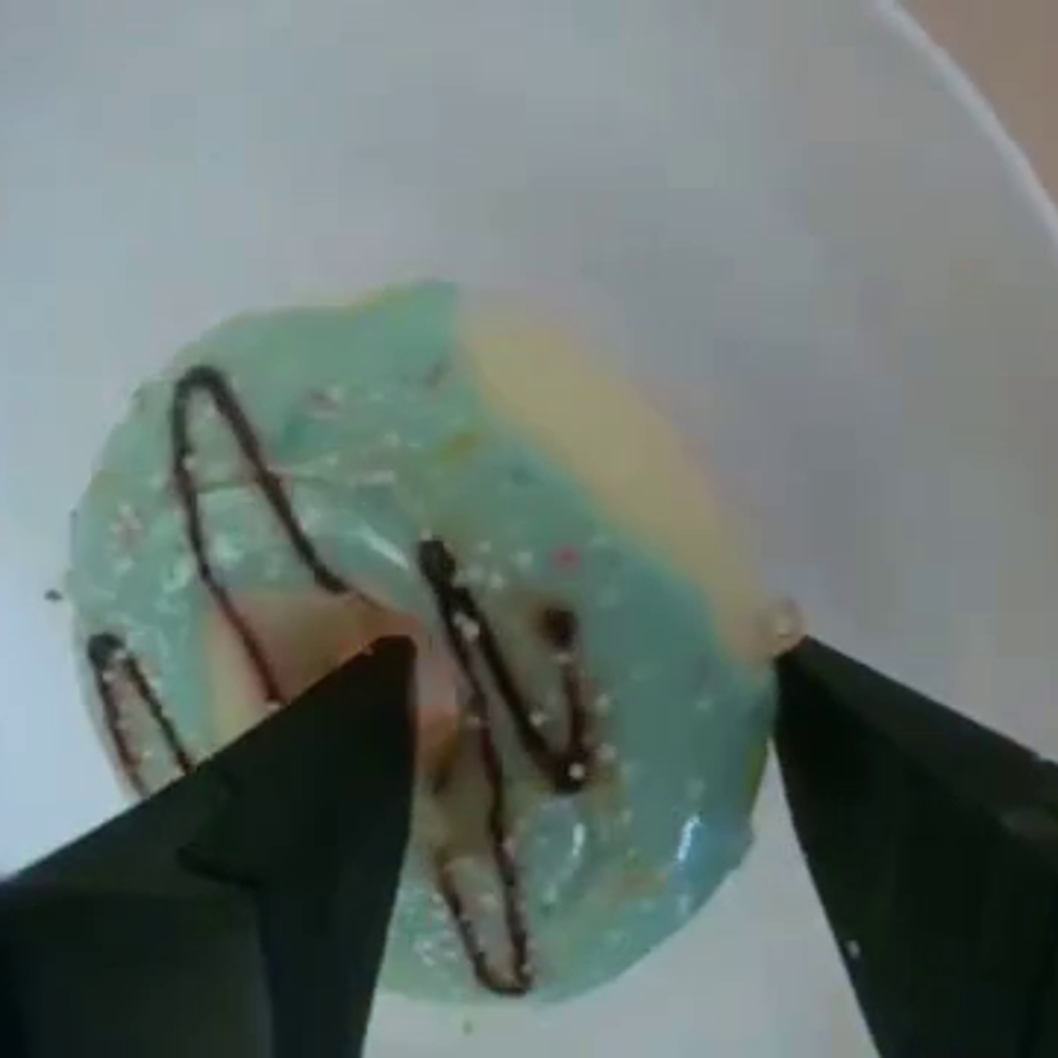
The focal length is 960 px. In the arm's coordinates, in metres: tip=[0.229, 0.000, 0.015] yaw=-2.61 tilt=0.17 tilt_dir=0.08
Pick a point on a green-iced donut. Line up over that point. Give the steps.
Green-iced donut: at (424, 706)
Where the gripper would land: (615, 690)
Offset right in the picture ≈ -0.019 m
Offset up in the picture ≈ 0.003 m
Picture right, in the arm's axes = (cos(yaw), sin(yaw)) = (cos(-2.61), sin(-2.61)) = (-0.862, -0.507)
Picture up, in the arm's axes = (-sin(yaw), cos(yaw)) = (0.507, -0.862)
Move = offset right · picture right + offset up · picture up = -0.019 · (-0.862, -0.507) + 0.003 · (0.507, -0.862) = (0.018, 0.007) m
Goal = tip + move = (0.229, 0.000) + (0.018, 0.007) = (0.247, 0.007) m
Distance to move = √(0.018² + 0.007²) = 0.019 m
Already lined up (within 0.02 m)? 0.019 < 0.02, so yes
